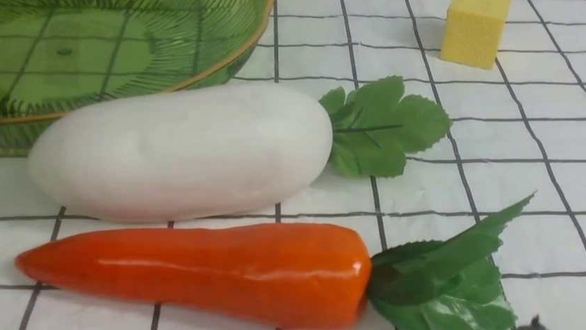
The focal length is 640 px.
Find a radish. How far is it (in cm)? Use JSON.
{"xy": [208, 152], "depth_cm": 27.0}
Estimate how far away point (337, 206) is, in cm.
31.6
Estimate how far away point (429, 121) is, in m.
0.308
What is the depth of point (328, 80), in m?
0.400
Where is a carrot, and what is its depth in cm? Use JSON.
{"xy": [288, 276], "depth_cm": 23.8}
